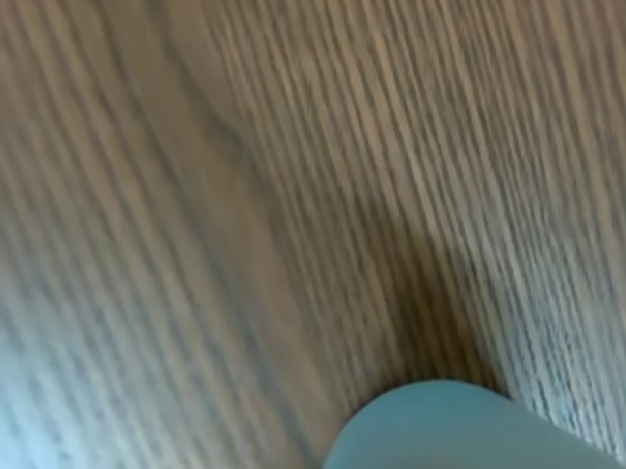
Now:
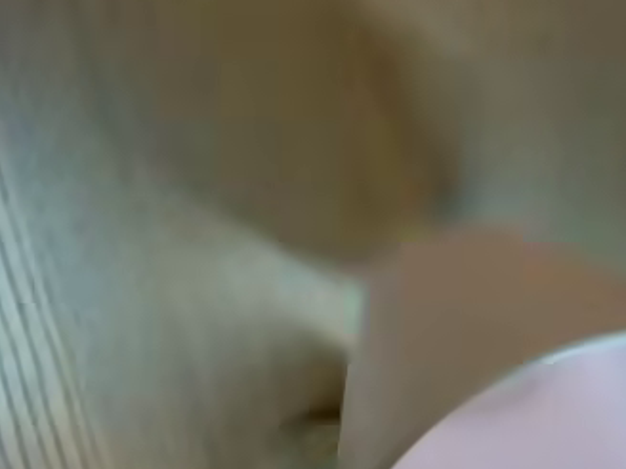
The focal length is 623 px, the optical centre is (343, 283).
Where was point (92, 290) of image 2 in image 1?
out of view
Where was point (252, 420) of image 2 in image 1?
out of view
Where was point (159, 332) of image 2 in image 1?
out of view
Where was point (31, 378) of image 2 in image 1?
out of view
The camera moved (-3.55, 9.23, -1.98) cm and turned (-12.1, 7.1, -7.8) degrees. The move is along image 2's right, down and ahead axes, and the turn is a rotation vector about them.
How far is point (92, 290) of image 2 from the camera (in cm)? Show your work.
In image 1: out of view, so can't triangulate
Estimated depth ~ 19.9 cm
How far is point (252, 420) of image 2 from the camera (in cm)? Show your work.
In image 1: out of view, so can't triangulate
Estimated depth ~ 22.4 cm
